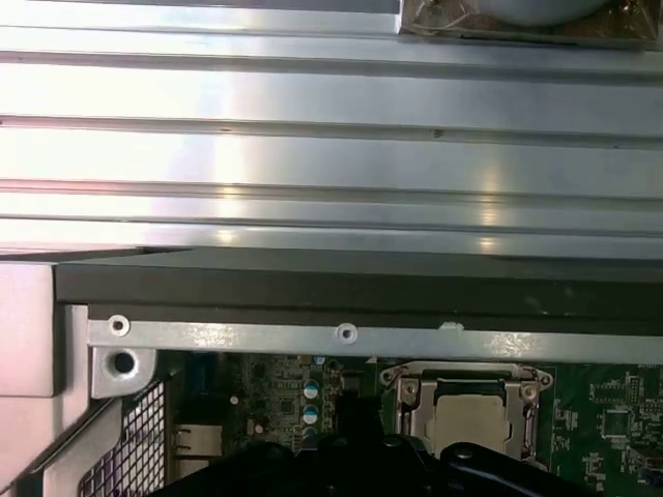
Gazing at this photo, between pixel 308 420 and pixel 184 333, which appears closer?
pixel 184 333

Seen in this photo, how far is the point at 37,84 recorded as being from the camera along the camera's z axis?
9.94 inches

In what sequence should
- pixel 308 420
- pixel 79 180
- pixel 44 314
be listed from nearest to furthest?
pixel 44 314 < pixel 308 420 < pixel 79 180

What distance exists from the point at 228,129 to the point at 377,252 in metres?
0.122

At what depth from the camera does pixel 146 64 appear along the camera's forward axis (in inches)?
9.97

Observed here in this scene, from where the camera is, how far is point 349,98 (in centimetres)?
25.8

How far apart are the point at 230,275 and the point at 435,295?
0.145 ft

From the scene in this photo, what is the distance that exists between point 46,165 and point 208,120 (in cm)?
10.7

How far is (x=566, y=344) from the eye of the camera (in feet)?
0.296

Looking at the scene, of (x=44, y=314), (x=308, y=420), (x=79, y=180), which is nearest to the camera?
(x=44, y=314)

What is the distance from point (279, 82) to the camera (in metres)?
0.256

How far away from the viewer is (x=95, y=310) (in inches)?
3.51

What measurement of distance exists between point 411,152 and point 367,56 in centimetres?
6.6

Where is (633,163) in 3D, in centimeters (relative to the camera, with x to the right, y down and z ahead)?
(19.9, -5.9, 26.5)

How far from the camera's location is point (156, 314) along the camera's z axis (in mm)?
89

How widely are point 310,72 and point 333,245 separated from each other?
0.109 meters

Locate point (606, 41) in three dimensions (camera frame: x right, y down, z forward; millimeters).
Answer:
(173, -132, 254)

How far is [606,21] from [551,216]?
122 millimetres

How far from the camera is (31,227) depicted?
25.8 cm

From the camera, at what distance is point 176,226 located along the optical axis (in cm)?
26.2

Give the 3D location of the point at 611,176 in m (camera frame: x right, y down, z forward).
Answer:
(0.185, -0.050, 0.266)

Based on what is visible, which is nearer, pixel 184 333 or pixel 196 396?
pixel 184 333
